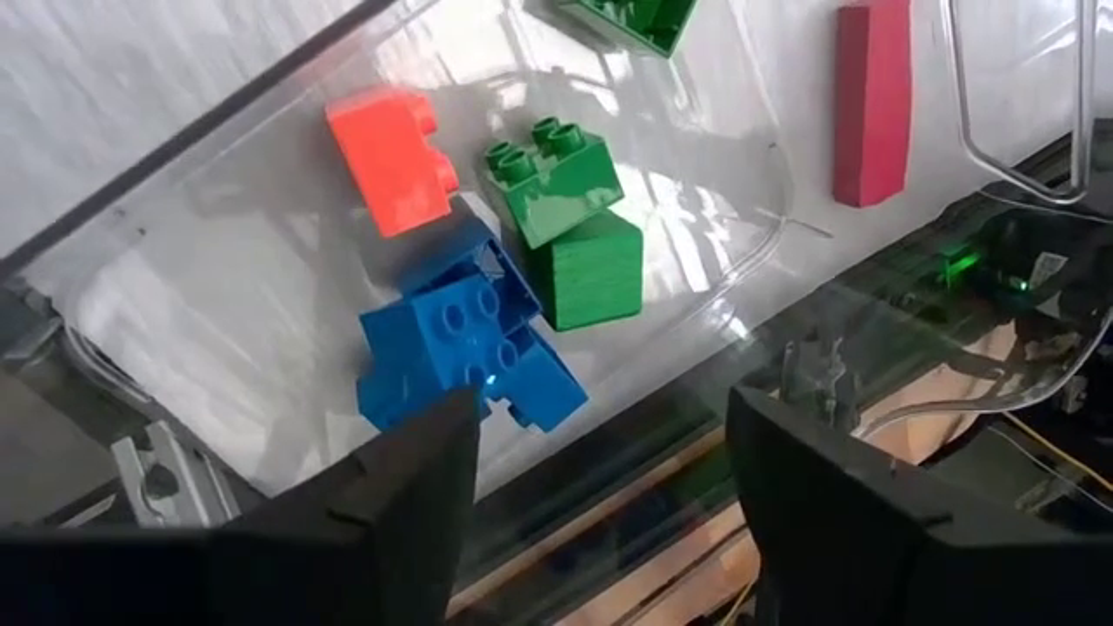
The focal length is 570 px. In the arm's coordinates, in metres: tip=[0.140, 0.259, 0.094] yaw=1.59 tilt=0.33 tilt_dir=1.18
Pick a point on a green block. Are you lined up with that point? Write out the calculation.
Green block: at (550, 176)
Spot straight below the gripper: (524, 271)
Offset right in the image ~ 0.009 m
Offset up in the image ~ 0.028 m
Image right, in the arm's axes = (cos(yaw), sin(yaw)) = (cos(1.59), sin(1.59)) = (-0.019, 1.000)
Image up, in the arm's axes = (-sin(yaw), cos(yaw)) = (-1.000, -0.019)
Move = offset right * image right + offset up * image up = 0.009 * (-0.019, 1.000) + 0.028 * (-1.000, -0.019) = (-0.028, 0.008) m
Goal = tip + move = (0.140, 0.259) + (-0.028, 0.008) = (0.112, 0.267) m
Distance to move = sqrt((-0.028)**2 + 0.008**2) = 0.029 m
Lined up (within 0.02 m)? 0.029 >= 0.02, so no
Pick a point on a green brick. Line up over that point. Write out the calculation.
Green brick: at (654, 35)
Spot straight below the gripper: (524, 271)
Offset right in the image ~ 0.040 m
Offset up in the image ~ 0.063 m
Image right, in the arm's axes = (cos(yaw), sin(yaw)) = (cos(1.59), sin(1.59)) = (-0.019, 1.000)
Image up, in the arm's axes = (-sin(yaw), cos(yaw)) = (-1.000, -0.019)
Move = offset right * image right + offset up * image up = 0.040 * (-0.019, 1.000) + 0.063 * (-1.000, -0.019) = (-0.064, 0.039) m
Goal = tip + move = (0.140, 0.259) + (-0.064, 0.039) = (0.076, 0.298) m
Distance to move = sqrt((-0.064)**2 + 0.039**2) = 0.075 m
Lined up before the move (within 0.02 m)? 0.075 >= 0.02, so no
